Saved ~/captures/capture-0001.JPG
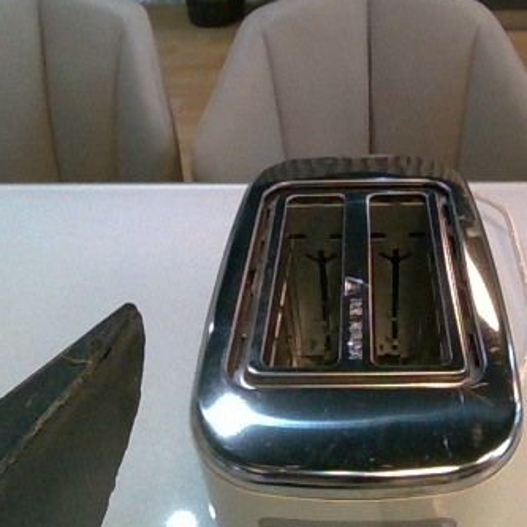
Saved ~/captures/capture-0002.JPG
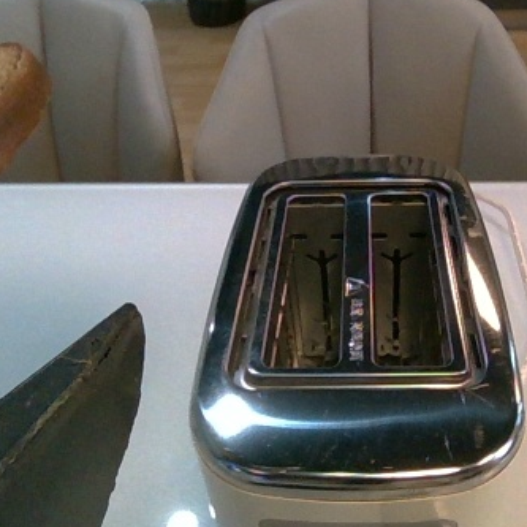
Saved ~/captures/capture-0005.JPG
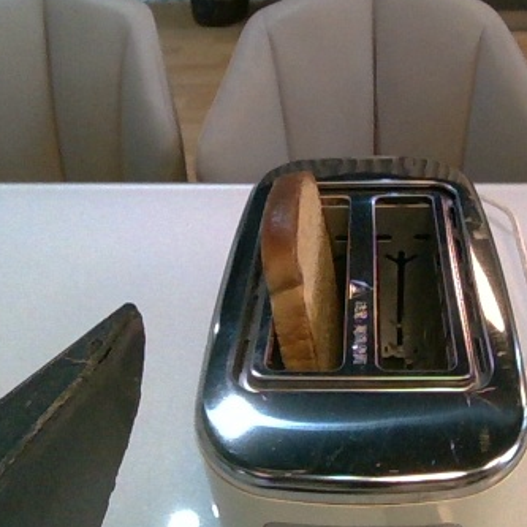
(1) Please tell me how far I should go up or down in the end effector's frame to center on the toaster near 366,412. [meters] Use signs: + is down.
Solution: 0.147
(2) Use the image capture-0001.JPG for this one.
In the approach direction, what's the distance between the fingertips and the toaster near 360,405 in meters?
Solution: 0.113
